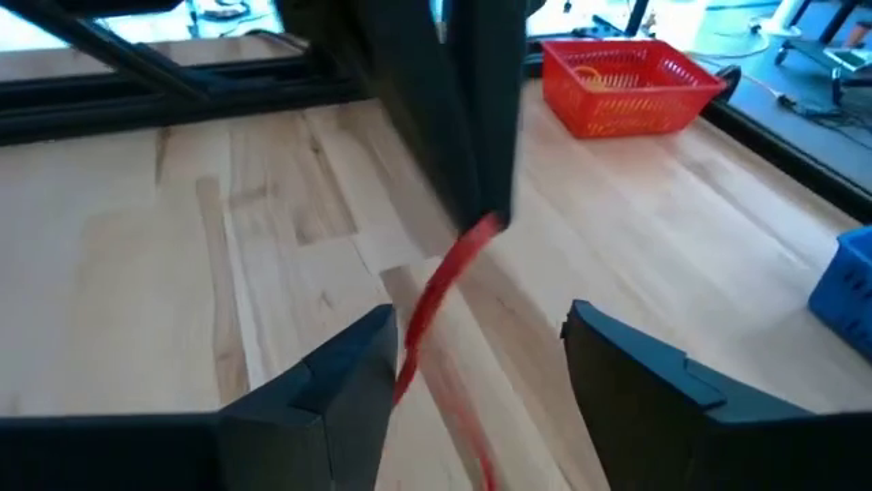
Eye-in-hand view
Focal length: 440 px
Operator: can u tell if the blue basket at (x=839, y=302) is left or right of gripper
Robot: right
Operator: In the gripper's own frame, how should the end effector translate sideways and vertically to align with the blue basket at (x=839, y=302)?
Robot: right: 24.5 cm, down: 7.8 cm
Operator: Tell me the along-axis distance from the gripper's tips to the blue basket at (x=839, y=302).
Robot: 15.7 cm
